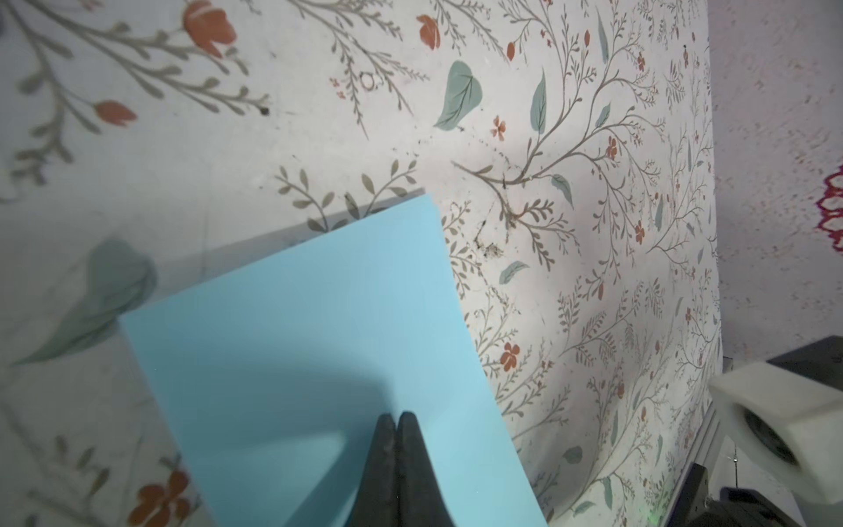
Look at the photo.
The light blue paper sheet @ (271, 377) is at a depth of 8.0 cm.
